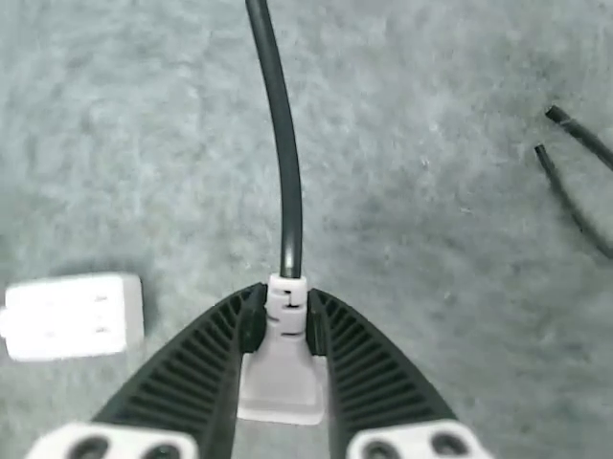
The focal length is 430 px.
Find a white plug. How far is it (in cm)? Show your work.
Position in the image: (86, 315)
Endpoints: (67, 276), (75, 357)
Size in the image = √((75 − 67)² + (357 − 276)²) = 81 px
True size ≈ 3.3 cm
Distance = focal length × true size / size in the image = 430 × 3.3 / 81 = 17.5 cm
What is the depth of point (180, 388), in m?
0.09
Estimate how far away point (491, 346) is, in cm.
18.2
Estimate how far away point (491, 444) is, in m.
0.18
